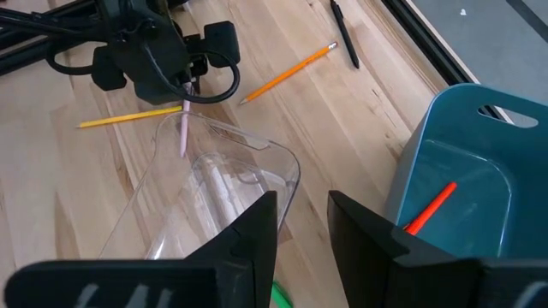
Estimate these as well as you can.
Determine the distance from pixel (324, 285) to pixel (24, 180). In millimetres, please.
459 mm
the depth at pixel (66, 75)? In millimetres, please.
463 mm
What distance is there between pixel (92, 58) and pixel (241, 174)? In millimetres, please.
338 mm
